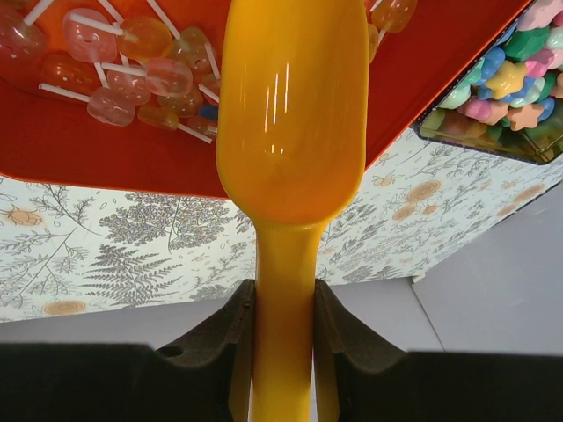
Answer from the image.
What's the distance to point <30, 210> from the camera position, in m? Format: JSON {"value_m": 0.246}
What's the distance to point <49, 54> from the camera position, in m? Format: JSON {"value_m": 0.143}
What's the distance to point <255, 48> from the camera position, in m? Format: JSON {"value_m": 0.110}
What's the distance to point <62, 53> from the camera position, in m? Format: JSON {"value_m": 0.146}
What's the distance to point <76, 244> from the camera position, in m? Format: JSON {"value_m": 0.301}
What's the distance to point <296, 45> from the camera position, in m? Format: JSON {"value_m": 0.113}
